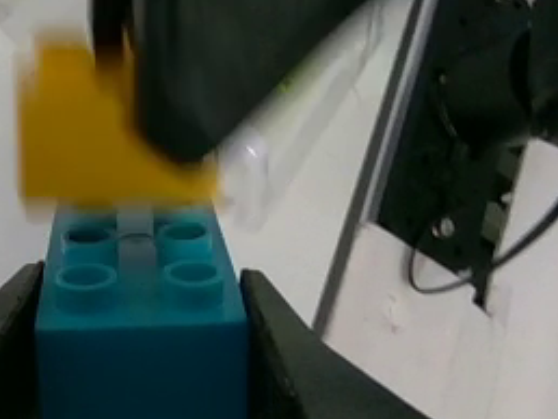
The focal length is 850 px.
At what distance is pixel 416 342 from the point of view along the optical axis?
489 millimetres

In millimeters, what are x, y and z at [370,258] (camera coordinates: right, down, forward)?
(49, 26, 476)

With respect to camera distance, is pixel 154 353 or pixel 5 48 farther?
pixel 5 48

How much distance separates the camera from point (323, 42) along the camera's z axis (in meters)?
0.12

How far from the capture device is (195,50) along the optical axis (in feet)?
0.38

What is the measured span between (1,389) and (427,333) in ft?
1.35

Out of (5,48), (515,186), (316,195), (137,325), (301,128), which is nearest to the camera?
(137,325)

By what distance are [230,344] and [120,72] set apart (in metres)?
0.04

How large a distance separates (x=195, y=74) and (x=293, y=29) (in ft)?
0.05

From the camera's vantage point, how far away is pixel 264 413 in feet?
0.35

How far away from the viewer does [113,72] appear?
0.12 m

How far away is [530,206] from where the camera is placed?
1.887ft

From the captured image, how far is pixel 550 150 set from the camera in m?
0.59

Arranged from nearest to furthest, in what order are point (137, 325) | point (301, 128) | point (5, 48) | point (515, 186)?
point (137, 325) → point (5, 48) → point (301, 128) → point (515, 186)

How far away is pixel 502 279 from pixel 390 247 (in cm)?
10.2

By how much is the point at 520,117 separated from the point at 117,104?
38.7 cm

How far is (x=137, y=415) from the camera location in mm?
118

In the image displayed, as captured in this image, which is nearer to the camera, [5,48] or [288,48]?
[288,48]

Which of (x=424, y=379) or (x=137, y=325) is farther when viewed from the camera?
(x=424, y=379)

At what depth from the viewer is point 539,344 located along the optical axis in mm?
564

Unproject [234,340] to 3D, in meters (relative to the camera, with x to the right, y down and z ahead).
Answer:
(-0.006, 0.018, 0.117)

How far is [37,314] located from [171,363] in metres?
0.02

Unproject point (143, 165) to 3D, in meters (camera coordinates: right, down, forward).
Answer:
(-0.020, -0.007, 0.124)
